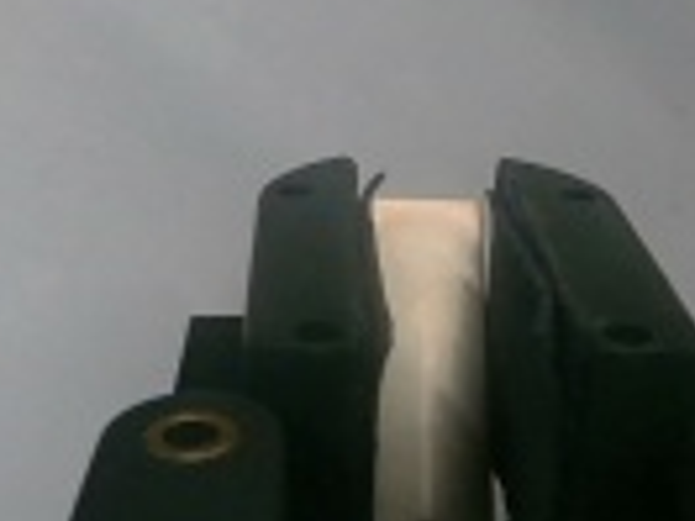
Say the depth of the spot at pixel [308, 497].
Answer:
It's about 3.1 inches away.
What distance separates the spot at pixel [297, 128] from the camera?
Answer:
5.6 inches.
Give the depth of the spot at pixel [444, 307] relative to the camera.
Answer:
It's 3.9 inches away.
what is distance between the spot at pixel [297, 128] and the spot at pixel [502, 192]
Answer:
They're about 1.9 inches apart.
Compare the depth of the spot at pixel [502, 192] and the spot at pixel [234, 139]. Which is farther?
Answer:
I'd go with the spot at pixel [234, 139].
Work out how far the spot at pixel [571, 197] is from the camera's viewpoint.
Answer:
Its depth is about 3.8 inches.
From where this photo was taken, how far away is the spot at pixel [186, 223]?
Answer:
The camera is 5.4 inches from the spot at pixel [186, 223].
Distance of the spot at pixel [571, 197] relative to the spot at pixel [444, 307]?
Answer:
Close to 0.6 inches.
